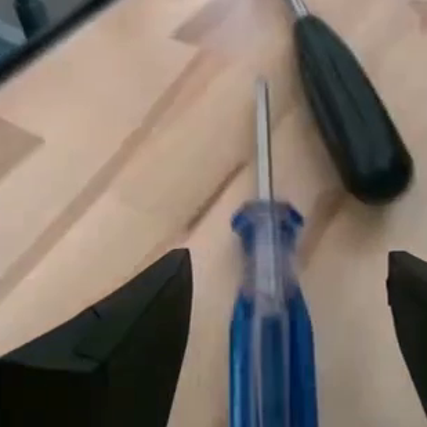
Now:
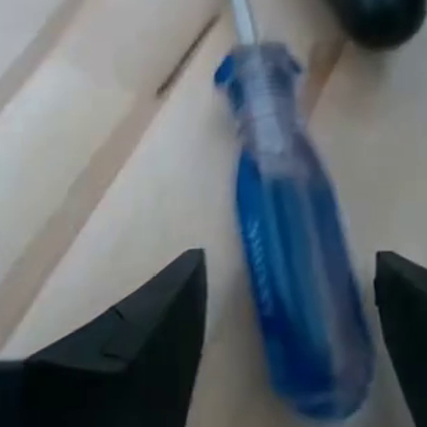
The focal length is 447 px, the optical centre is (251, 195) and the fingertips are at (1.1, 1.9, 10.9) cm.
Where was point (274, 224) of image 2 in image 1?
[257, 356]
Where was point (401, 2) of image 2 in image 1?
[389, 170]
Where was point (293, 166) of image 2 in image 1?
[281, 308]
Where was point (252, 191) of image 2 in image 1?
[241, 327]
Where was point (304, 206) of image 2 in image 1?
[284, 343]
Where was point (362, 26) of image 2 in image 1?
[356, 186]
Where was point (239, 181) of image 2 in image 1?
[234, 316]
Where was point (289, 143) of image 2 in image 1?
[281, 287]
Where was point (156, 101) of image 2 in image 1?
[185, 233]
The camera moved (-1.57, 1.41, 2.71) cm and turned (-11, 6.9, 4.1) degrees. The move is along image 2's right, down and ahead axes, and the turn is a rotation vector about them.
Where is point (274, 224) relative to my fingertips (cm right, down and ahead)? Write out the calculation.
Match in image 1: (257, 356)
Lens distortion: small
Without the rotation = (257, 356) rotated by (11, -6.9, -4.1) degrees = (212, 266)
Parallax in x = 212 - 274 = -62 px
Pixels from centre = 212 - 251 = -39 px
Depth = (focal length × move right - pixels from centre × move ahead) / parallax = (447 × (-1.57) - (-39) × 2.71) / (-62) = (-701.79 - (-105.69)) / (-62) = -596.1 / (-62) = 9.6 cm
Right of the camera = (x - centre x) × depth / focal length = (274 - 251) × 9.6 / 447 = 0.5 cm
Down from the camera = (y - centre y) × depth / focal length = (224 - 195) × 9.6 / 447 = 0.6 cm
From the fingertips = (right, down, depth) - fingertips = (0.5, 0.6, 9.6) - (1.1, 1.9, 10.9) = (-0.6, -1.3, -1.3) cm
Is that point where the fingertips would close? maybe
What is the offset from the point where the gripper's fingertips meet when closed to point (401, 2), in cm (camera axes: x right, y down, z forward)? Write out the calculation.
Match in image 1: (389, 170)
Lens distortion: small
Without the rotation = (389, 170) rotated by (11, -6.9, -4.1) degrees = (330, 76)
Parallax in y = 76 - 2 = 74 px
Pixels from centre = 76 - 195 = -119 px
Depth = (focal length × move down - pixels from centre × move ahead) / parallax = (447 × 1.41 - (-119) × 2.71) / 74 = (630.27 - (-322.49)) / 74 = 952.76 / 74 = 12.9 cm
Right of the camera = (x - centre x) × depth / focal length = (401 - 251) × 12.9 / 447 = 4.3 cm
Down from the camera = (y - centre y) × depth / focal length = (2 - 195) × 12.9 / 447 = -5.6 cm
From the fingertips = (right, down, depth) - fingertips = (4.3, -5.6, 12.9) - (1.1, 1.9, 10.9) = (3.2, -7.5, 2.0) cm
Is that point where the fingertips would close? no
